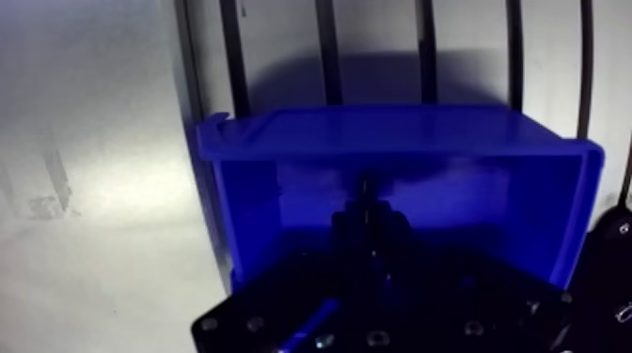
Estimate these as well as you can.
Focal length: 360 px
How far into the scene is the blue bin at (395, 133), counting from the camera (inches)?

5 inches.

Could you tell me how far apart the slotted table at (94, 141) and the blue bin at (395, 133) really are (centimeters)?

18 centimeters.

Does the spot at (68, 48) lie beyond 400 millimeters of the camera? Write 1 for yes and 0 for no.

0

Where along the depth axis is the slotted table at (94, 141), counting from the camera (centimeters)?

20 centimeters.

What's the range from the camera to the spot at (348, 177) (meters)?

0.20 meters.

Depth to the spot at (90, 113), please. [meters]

0.19 meters.

